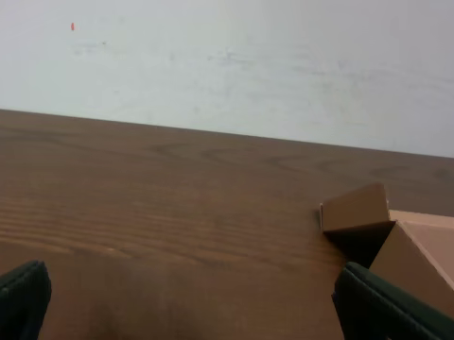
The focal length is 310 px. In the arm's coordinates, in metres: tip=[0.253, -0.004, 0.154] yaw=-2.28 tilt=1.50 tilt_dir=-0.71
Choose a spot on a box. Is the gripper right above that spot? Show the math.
Box: at (417, 265)
Spot straight below the gripper: below the image
Gap right in the image ≈ 0.176 m
Gap up in the image ≈ 0.091 m
Image right, in the arm's axes = (cos(yaw), sin(yaw)) = (cos(-2.28), sin(-2.28)) = (-0.651, -0.759)
Image up, in the arm's axes = (-sin(yaw), cos(yaw)) = (0.759, -0.651)
Move = gap right · image right + gap up · image up = 0.176 · (-0.651, -0.759) + 0.091 · (0.759, -0.651) = (-0.046, -0.193) m
New position = tip + move = (0.253, -0.004) + (-0.046, -0.193) = (0.207, -0.197) m
Distance to move = √((-0.046)² + (-0.193)²) = 0.198 m
Lined up (within 0.02 m)? 0.198 ≥ 0.02, so no
